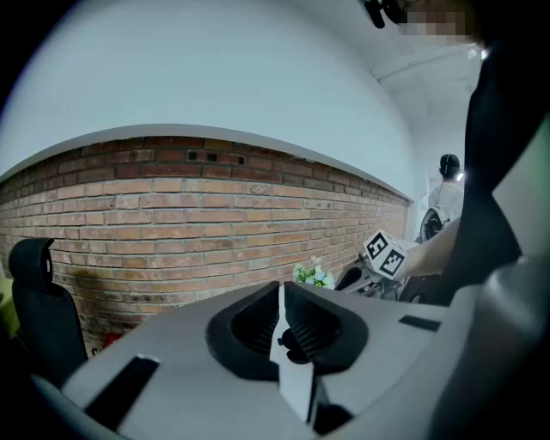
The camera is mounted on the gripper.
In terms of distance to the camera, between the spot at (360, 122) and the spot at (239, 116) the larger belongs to the spot at (360, 122).
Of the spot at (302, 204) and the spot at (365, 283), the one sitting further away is the spot at (302, 204).
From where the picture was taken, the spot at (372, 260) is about 24.0 centimeters away.
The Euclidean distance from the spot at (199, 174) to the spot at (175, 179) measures 9.5 centimeters.
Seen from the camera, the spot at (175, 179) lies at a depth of 40.8 centimeters.
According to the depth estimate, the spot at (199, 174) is 44.8 centimeters from the camera.
